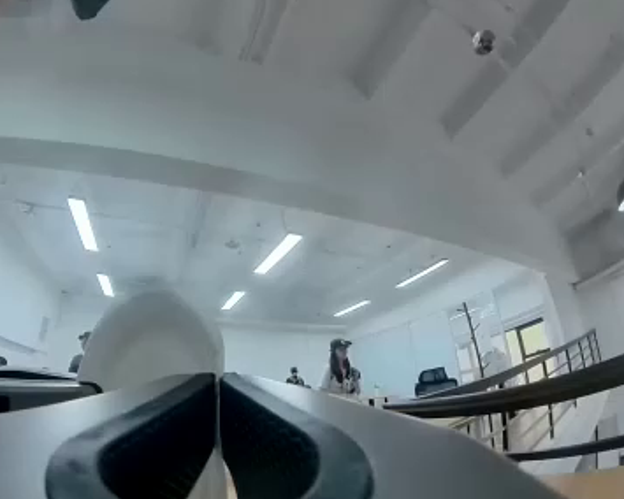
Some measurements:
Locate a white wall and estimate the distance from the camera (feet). (x=382, y=357), 22 feet
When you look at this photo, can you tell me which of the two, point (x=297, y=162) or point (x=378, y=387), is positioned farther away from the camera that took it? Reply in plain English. Point (x=378, y=387), I'd say.
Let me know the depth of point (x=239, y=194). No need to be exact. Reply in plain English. Approximately 5 feet.
